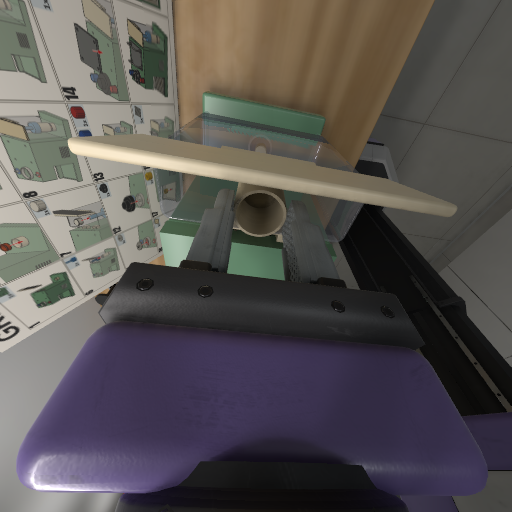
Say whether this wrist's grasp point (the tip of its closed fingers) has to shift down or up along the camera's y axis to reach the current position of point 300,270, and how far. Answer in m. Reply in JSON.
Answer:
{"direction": "down", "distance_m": 0.040}

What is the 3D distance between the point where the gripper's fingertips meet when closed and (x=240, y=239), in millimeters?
50

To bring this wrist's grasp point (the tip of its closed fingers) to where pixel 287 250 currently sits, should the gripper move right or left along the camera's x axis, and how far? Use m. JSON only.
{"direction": "right", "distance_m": 0.018}

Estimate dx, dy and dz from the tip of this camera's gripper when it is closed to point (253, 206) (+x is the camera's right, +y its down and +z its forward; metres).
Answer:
(-0.005, -0.013, 0.037)

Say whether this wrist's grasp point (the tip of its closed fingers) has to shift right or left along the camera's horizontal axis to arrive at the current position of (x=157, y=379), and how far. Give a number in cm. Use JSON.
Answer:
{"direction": "left", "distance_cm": 2.4}

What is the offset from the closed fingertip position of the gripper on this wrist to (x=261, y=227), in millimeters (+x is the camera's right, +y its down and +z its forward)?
(2, 9, 15)

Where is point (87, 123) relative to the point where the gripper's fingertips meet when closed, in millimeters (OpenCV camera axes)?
(-181, -107, 63)

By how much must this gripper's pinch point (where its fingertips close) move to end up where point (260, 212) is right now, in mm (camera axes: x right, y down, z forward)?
(1, -7, 33)

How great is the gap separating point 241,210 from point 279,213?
0.103 ft

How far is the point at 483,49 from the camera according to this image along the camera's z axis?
0.804m

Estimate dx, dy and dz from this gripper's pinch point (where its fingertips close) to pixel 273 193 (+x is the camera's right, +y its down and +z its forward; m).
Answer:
(0.009, -0.009, -0.014)

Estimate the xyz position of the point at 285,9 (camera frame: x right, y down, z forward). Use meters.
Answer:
(0.034, -0.284, 0.232)

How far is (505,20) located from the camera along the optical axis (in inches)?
29.65

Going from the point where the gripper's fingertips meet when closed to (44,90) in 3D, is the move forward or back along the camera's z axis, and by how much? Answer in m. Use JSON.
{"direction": "forward", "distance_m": 0.028}

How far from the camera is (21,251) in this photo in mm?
216

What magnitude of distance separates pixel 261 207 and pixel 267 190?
0.052 meters

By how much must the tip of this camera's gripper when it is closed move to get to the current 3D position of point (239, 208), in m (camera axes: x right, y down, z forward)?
(-0.016, -0.005, 0.010)

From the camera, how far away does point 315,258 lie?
0.097 metres

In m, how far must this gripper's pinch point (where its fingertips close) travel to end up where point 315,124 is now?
0.216

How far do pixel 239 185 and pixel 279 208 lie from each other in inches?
1.44
